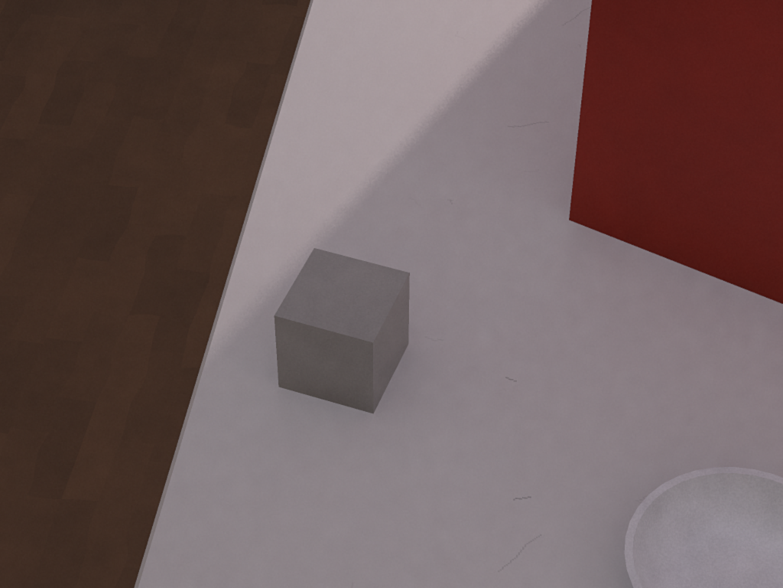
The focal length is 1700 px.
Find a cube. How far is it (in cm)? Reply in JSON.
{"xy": [342, 330], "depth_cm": 67.3}
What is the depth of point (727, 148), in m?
0.707
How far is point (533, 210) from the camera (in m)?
0.787
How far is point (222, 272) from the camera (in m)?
1.919
